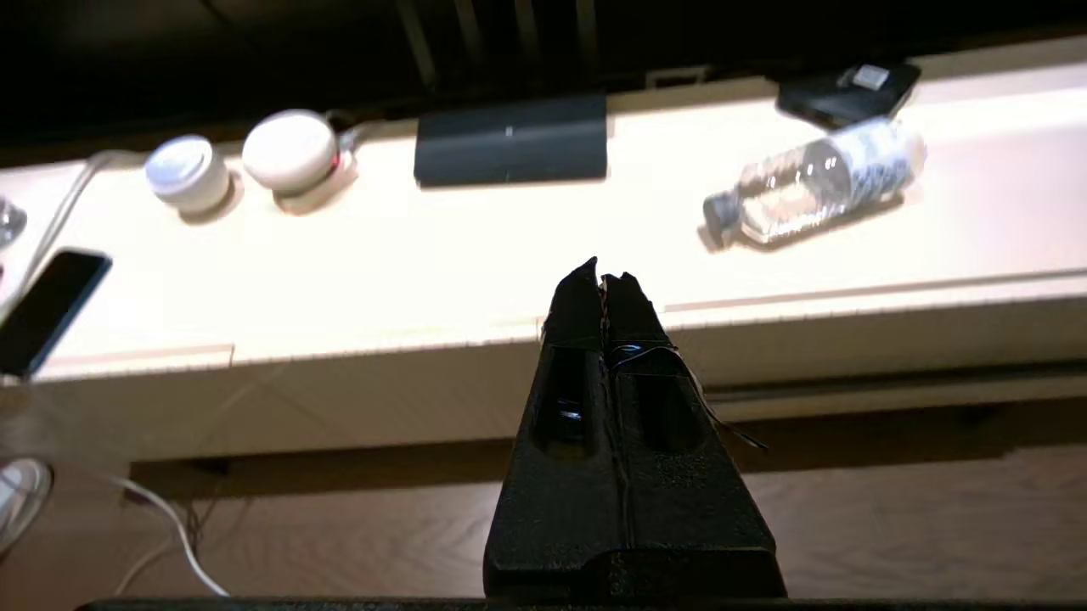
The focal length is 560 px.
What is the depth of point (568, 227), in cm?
56.9
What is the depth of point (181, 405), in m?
0.64
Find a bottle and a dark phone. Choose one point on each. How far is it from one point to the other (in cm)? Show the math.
Bottle: at (828, 179), depth ≈ 51.4 cm
Dark phone: at (839, 98), depth ≈ 57.9 cm
Offset across the image ≈ 10.9 cm
Depth offset = 57.9 − 51.4 = 6.5 cm
Total distance = √(offset across the image² + depth offset²) = √(10.9² + 6.5²) = 12.7 cm
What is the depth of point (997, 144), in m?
0.56
